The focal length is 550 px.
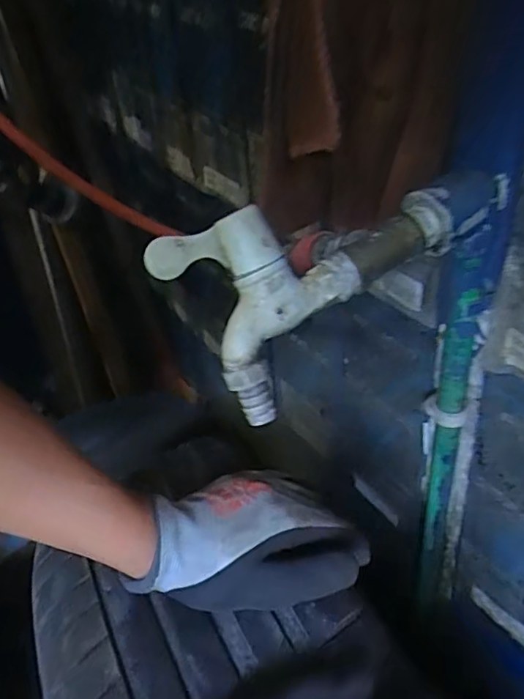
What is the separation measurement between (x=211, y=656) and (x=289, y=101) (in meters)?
0.340

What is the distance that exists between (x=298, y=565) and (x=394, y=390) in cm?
19.7

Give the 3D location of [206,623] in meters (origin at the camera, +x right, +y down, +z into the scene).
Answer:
(-0.038, 0.187, 0.375)

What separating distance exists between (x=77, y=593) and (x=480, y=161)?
0.405 m

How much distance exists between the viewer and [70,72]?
0.811 m

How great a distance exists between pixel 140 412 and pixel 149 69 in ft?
1.508

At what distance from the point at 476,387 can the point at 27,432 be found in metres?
0.316

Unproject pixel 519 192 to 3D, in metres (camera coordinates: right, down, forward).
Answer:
(0.143, -0.087, 0.303)

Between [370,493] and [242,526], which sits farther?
[370,493]

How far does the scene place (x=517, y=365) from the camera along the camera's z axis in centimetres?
36.1

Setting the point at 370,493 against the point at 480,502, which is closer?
the point at 480,502

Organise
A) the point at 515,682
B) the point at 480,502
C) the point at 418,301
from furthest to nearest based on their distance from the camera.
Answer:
the point at 515,682 → the point at 480,502 → the point at 418,301

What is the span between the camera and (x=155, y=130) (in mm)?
696

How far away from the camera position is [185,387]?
43.03 inches

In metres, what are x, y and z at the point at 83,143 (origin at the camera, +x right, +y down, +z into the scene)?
(-0.297, -0.341, 0.911)

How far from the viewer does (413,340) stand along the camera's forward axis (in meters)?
0.442

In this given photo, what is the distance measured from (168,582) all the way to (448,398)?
0.777 ft

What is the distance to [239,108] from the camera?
0.498 meters

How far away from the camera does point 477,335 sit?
0.377m

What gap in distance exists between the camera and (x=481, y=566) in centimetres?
51.1

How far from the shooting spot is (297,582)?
0.362 metres

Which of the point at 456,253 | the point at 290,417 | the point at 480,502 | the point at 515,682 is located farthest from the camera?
the point at 290,417

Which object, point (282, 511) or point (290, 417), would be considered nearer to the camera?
point (282, 511)
